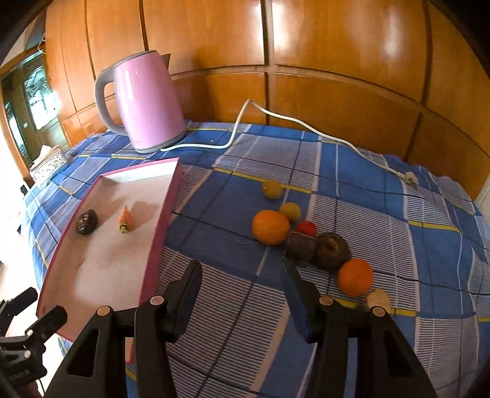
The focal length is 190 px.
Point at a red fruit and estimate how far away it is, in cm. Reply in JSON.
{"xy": [306, 228], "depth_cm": 20.0}
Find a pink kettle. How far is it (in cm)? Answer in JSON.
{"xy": [147, 101], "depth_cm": 30.6}
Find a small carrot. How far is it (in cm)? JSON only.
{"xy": [126, 219], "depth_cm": 22.1}
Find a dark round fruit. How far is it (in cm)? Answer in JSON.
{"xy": [87, 221], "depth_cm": 21.7}
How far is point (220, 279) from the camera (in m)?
0.183
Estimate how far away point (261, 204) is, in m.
0.253
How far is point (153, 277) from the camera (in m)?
0.170
